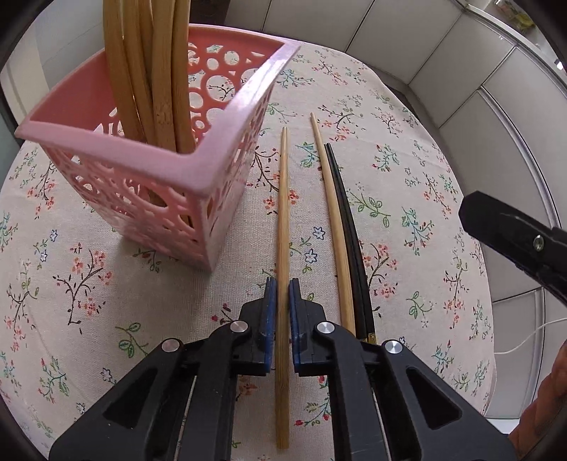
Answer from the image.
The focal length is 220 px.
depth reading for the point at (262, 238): 13.8 cm
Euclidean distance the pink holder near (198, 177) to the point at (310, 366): 6.8 cm
